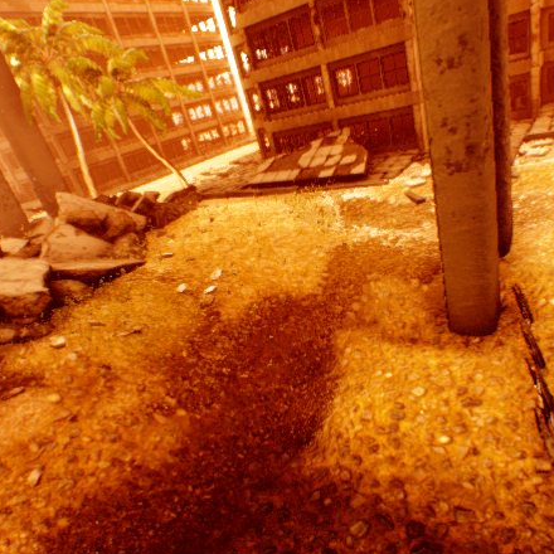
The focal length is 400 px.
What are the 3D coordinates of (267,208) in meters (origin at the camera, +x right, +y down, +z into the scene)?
(-0.34, -2.96, 17.48)

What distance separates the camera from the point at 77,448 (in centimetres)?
781

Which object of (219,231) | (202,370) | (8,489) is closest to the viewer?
(8,489)

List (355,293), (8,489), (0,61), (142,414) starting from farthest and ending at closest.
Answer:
(0,61)
(355,293)
(142,414)
(8,489)

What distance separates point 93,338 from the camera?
9.84m

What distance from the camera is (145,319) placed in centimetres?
1063

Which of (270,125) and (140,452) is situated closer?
(140,452)

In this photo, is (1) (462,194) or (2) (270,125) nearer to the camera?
(1) (462,194)

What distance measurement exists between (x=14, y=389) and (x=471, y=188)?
397 inches

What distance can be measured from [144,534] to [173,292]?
6.11 m

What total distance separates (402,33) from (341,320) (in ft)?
52.4

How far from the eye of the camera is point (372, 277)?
12.2 metres

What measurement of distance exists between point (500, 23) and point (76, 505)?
13.2m

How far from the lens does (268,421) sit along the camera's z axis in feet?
30.9

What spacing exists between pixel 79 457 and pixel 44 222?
18401 millimetres

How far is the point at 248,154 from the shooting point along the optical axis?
40361 millimetres

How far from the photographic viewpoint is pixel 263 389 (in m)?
9.96

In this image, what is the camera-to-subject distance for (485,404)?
817cm

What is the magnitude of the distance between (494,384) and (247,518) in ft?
19.1

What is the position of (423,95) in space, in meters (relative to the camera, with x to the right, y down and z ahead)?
(3.05, -3.76, 8.07)

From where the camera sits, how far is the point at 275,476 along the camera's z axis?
8.24m

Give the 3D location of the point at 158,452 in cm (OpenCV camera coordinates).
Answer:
(-228, 342, 810)
